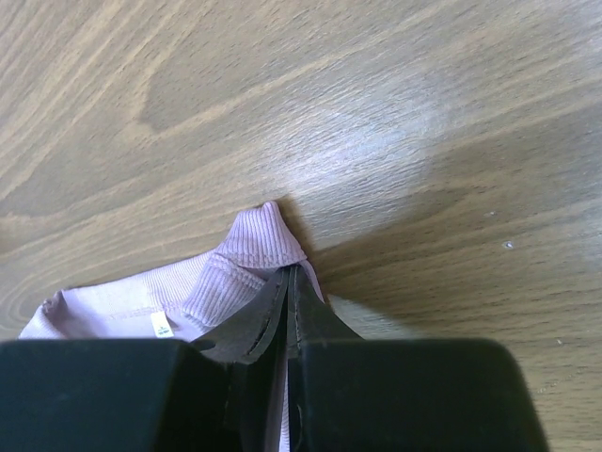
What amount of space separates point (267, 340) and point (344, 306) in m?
0.07

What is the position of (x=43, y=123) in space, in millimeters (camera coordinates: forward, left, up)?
(204, 144, 58)

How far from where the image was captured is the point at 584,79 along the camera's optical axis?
9.1 cm

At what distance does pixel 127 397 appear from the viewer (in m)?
0.03

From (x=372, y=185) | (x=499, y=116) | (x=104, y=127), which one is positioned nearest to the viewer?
(x=499, y=116)

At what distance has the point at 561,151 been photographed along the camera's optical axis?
9.7 centimetres

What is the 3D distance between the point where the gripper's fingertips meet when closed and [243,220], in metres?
0.03

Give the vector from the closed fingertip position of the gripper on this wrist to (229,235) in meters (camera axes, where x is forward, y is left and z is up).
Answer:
(0.002, 0.024, 0.016)

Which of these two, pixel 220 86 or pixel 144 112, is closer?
pixel 220 86

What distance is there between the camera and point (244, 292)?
144mm

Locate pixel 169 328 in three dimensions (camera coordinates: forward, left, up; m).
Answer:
(0.196, 0.070, -0.053)

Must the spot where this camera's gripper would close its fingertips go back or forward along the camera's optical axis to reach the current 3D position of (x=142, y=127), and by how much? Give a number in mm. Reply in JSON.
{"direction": "forward", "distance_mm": 19}

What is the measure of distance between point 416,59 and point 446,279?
0.07 metres

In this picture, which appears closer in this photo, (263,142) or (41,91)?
(263,142)

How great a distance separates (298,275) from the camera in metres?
0.13

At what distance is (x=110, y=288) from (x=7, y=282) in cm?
14.8

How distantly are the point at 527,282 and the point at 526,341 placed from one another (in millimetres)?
21

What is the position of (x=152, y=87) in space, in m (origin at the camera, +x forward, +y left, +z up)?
(0.158, 0.064, 0.061)

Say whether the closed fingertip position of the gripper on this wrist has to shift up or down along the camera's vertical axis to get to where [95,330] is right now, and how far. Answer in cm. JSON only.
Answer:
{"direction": "down", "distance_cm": 4.6}

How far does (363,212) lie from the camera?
0.13 m

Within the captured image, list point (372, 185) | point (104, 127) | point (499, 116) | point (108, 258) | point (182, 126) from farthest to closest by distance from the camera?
point (108, 258) > point (104, 127) > point (182, 126) > point (372, 185) > point (499, 116)

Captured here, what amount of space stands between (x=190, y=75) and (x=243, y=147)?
0.118 ft

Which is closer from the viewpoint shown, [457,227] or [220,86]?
[457,227]

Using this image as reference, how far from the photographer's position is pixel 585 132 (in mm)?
94

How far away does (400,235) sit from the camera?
0.13m

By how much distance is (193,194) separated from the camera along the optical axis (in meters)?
0.17

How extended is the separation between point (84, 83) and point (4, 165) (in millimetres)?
112
